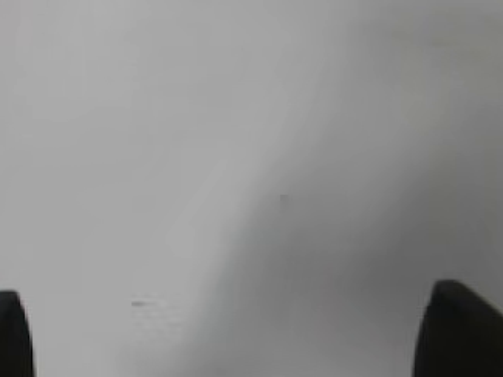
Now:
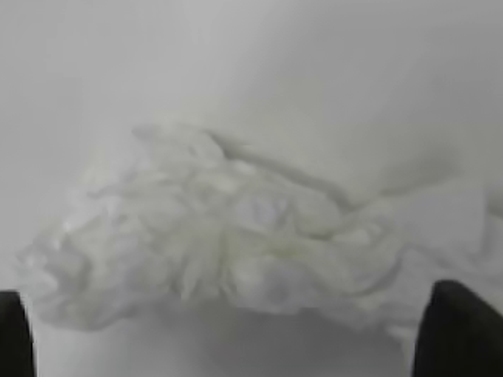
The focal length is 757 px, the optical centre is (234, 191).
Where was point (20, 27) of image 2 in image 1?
out of view
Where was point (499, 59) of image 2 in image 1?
out of view
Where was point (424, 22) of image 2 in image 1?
out of view
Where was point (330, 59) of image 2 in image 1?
out of view
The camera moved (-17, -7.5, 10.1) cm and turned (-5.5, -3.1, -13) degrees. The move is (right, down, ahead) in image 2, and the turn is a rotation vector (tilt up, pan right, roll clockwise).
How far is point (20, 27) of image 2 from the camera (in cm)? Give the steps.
Match in image 1: out of view, so can't triangulate
Depth ≈ 17.2 cm
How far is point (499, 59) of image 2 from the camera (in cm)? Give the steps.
Match in image 1: out of view, so can't triangulate
Depth ≈ 15.6 cm
